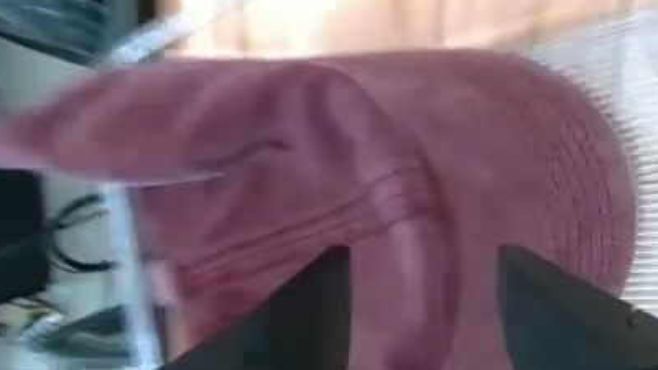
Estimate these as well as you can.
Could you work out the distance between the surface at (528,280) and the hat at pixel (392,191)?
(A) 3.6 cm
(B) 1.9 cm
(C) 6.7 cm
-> (A)
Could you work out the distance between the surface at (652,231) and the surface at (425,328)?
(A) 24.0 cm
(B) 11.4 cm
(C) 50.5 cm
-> (B)
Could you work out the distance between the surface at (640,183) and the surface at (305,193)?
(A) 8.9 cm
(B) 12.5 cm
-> (B)
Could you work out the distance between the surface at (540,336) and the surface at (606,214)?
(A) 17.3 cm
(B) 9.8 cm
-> (B)
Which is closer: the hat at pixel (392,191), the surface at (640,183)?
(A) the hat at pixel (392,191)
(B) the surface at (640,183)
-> (A)
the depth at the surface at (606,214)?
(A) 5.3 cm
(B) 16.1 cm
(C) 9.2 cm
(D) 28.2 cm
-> (B)
